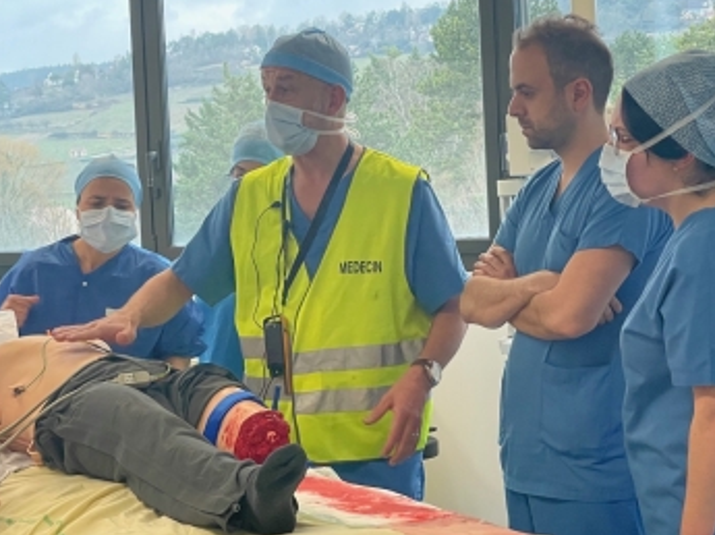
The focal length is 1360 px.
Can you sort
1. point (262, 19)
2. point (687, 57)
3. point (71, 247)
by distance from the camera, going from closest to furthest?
point (687, 57)
point (71, 247)
point (262, 19)

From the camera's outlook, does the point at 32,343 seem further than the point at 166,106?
No

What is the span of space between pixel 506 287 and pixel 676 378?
0.51m

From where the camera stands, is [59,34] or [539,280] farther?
[59,34]

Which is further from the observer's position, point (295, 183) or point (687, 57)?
point (295, 183)

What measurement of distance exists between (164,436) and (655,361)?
2.54 ft

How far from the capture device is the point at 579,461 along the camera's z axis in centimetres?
235

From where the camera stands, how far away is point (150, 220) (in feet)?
16.1

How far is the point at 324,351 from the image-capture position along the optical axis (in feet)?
8.42

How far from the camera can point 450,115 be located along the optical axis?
14.9 ft

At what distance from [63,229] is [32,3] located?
2.86 feet

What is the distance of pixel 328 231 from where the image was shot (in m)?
2.62

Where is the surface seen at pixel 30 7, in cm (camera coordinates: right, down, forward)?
(-125, -99, 513)

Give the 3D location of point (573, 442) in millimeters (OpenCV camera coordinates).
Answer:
(366, 298, 2344)

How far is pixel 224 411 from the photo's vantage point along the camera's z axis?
225 cm

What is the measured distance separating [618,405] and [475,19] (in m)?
2.36

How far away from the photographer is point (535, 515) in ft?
8.01

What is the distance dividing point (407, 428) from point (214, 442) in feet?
1.42

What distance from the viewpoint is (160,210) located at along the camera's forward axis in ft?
16.1

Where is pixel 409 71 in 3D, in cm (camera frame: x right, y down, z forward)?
(17, -66, 457)

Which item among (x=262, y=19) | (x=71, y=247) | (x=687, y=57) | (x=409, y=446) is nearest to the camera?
(x=687, y=57)

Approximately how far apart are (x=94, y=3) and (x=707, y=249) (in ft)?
11.7

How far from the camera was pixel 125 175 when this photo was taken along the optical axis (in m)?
3.47
